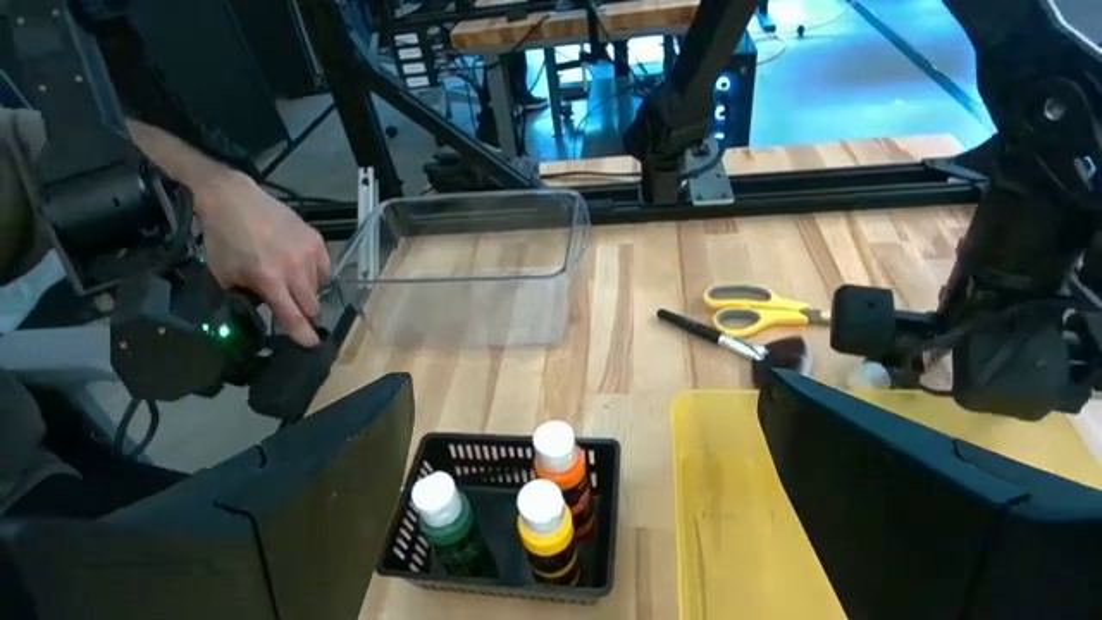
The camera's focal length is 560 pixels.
the paint bottle @ (544, 524) - width:
3.1 centimeters
